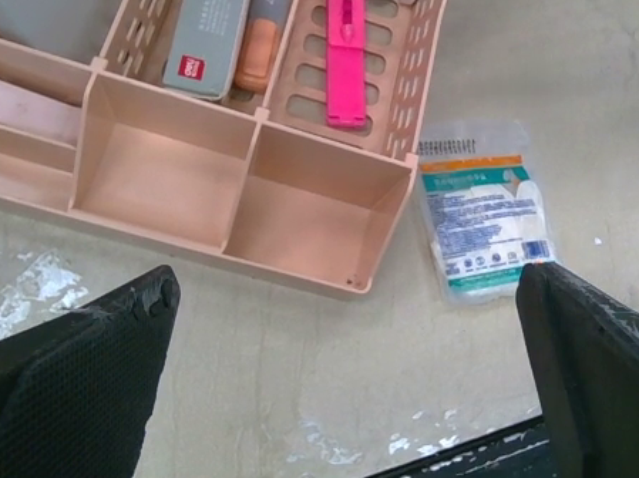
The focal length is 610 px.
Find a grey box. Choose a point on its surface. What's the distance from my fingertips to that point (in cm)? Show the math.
Where the fingertips would meet: at (359, 277), depth ≈ 14.8 cm
Grey box: at (208, 33), depth ≈ 33.9 cm
Ahead = object depth - fingertip depth = 33.9 - 14.8 = 19.1 cm
Right of the fingertips ≈ -9.4 cm
Down from the fingertips ≈ -10.3 cm
Distance = √(ahead² + right² + down²) = √(19.1² + (-9.4)² + (-10.3)²) = 23.6 cm
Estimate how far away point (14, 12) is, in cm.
27.1
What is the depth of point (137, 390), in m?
0.124
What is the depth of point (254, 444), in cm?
33.9
